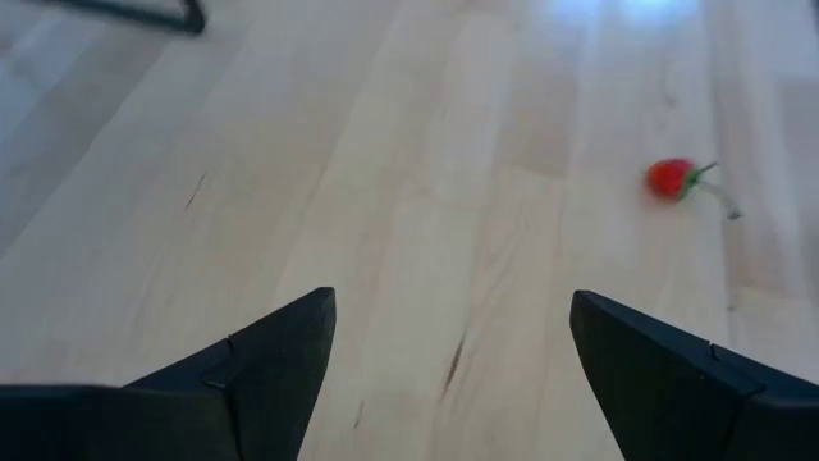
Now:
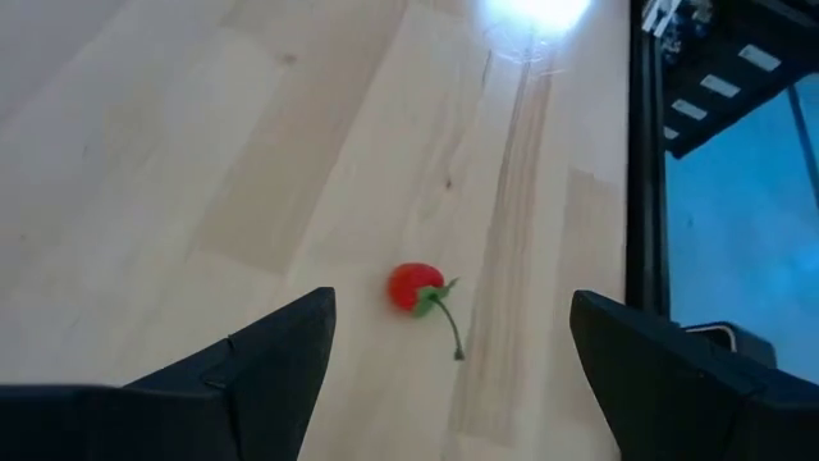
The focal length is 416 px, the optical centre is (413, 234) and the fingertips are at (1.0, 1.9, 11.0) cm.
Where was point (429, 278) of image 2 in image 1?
[690, 165]
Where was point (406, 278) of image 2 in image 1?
[665, 170]
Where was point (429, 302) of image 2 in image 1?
[689, 185]
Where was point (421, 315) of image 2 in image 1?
[683, 197]
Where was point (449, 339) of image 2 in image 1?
[718, 210]
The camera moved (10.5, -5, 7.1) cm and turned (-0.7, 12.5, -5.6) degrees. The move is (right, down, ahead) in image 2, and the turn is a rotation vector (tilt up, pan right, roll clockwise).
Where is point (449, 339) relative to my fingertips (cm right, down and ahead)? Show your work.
In image 1: (718, 210)
Lens distortion: small
Without the rotation = (718, 210) rotated by (0.7, -12.5, 5.6) degrees = (597, 230)
Shift in x = 597 - 449 = 148 px
Pixels from centre = 597 - 413 = 184 px
Depth = (focal length * move right - pixels from centre * move ahead) / shift = (416 * 10.5 - 184 * 7.1) / 148 = (4368 - 1306.4) / 148 = 3061.6 / 148 = 20.7 cm
Right of the camera = (x - centre x) * depth / focal length = (449 - 413) * 20.7 / 416 = 1.8 cm
Down from the camera = (y - centre y) * depth / focal length = (339 - 234) * 20.7 / 416 = 5.2 cm
Offset = (right, down, depth) - fingertips = (1.8, 5.2, 20.7) - (1.0, 1.9, 11.0) = (0.8, 3.3, 9.7) cm
Between the fingers? no
